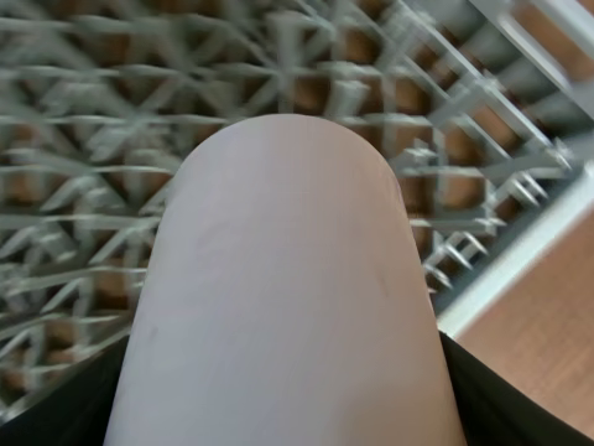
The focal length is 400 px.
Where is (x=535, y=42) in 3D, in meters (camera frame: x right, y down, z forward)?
(0.142, -0.108, 0.247)

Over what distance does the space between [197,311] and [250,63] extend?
0.265m

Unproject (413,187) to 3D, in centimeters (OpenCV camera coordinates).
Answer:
(8.7, -2.7, 30.8)

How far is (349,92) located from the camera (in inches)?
11.74

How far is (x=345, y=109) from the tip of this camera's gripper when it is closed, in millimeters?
239

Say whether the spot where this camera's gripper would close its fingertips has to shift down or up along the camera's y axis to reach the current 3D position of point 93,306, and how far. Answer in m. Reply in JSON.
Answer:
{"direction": "down", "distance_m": 0.030}

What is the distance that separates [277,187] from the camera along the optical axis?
78mm

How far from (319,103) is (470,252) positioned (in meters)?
0.156

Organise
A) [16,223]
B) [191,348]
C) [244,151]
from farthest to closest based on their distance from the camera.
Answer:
1. [16,223]
2. [244,151]
3. [191,348]

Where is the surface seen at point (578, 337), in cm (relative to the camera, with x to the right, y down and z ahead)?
(21.2, 8.6, 31.3)

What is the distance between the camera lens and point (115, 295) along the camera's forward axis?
12.01 inches

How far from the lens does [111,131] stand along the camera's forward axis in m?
0.293

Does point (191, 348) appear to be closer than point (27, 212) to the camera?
Yes

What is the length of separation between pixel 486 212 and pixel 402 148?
0.251 ft

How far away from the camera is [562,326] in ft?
1.027

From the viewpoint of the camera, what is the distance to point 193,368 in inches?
2.42

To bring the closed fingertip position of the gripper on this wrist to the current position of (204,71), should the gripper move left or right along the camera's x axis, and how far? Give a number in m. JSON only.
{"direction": "left", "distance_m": 0.063}

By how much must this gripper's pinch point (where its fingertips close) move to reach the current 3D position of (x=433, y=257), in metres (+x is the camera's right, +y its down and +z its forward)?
(0.107, -0.009, 0.209)

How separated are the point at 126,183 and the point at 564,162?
0.319 meters

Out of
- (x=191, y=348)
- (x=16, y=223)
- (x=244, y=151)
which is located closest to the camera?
(x=191, y=348)

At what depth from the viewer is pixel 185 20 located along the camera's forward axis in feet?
0.961

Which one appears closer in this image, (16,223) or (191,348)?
(191,348)

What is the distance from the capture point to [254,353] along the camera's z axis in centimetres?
6.1

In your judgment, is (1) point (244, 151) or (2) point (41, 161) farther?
(2) point (41, 161)

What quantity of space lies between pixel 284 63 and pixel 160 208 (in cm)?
14.1

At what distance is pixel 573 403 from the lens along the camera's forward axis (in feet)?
1.026

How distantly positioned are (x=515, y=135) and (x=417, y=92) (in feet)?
0.264
